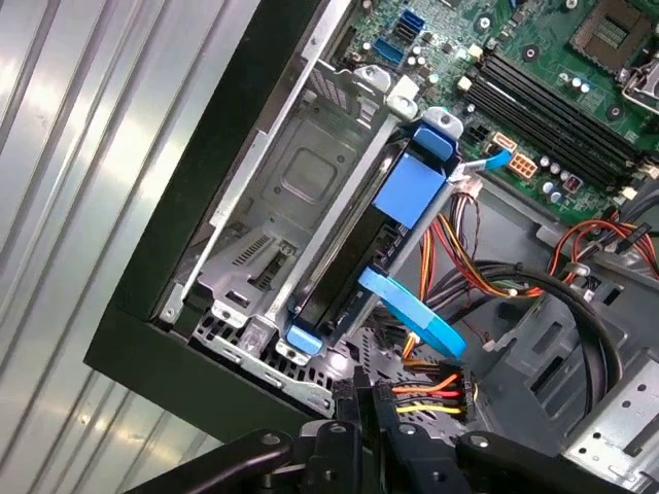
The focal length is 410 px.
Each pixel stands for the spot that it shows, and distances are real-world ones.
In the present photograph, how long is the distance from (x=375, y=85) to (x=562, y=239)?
0.22 meters

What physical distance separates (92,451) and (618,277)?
1.613 feet

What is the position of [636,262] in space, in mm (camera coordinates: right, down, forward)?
(218, 8, 285)

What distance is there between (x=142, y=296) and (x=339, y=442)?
0.11 meters

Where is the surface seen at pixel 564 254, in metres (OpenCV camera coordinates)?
(0.189, 0.002, 0.325)

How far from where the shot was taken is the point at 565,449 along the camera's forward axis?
195 millimetres

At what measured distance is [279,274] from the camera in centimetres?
26.1

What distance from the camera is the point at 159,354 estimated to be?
0.18m

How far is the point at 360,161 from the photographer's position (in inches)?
6.99

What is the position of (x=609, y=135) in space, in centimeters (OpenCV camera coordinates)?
(20.3, -8.5, 29.2)

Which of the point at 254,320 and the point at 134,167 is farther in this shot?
the point at 134,167

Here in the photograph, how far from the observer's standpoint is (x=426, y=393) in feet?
0.59

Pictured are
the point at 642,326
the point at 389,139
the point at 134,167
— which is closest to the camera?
the point at 389,139

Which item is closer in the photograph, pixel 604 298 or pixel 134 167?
pixel 604 298

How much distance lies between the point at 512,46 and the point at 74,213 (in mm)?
377

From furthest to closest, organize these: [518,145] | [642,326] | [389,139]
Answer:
[518,145], [642,326], [389,139]

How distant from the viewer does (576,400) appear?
24.7cm

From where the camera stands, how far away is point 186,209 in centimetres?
16.6

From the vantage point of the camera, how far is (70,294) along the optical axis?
372 millimetres

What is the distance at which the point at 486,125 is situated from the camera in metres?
0.30

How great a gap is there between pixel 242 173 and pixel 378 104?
0.07 meters

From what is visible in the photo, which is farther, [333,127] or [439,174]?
[333,127]

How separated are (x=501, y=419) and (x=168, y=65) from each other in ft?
1.23
